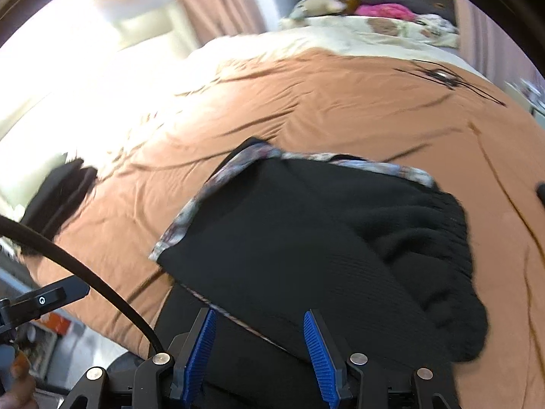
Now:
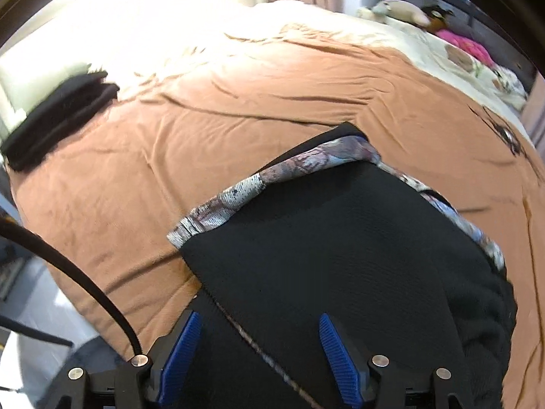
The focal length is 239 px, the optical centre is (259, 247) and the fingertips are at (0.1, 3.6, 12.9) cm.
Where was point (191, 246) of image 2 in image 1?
[163, 257]
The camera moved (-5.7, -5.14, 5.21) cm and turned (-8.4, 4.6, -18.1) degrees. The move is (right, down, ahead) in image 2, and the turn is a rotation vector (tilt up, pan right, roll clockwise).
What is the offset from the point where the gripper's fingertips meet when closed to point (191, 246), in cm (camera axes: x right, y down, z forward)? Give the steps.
In image 1: (163, 257)
Lens distortion: small
With the camera's turn undone = (163, 257) rotated by (8.4, -4.6, 18.1) degrees = (146, 187)
Parallax in y = 187 − 246 = -59 px
Pixels from centre = 187 − 247 = -60 px
Depth = (focal length × move down − pixels from centre × move ahead) ÷ parallax = (239 × (-5.14) − (-60) × 5.21) ÷ (-59) = (-1228.46 − (-312.6)) ÷ (-59) = -915.86 ÷ (-59) = 15.5 cm
Right of the camera ≈ -4.6 cm
Down from the camera ≈ -0.1 cm
From the fingertips = (right, down, depth) − fingertips = (-4.6, -0.1, 15.5) − (0.1, 3.6, 12.9) = (-4.7, -3.7, 2.6) cm
Between the fingers? no
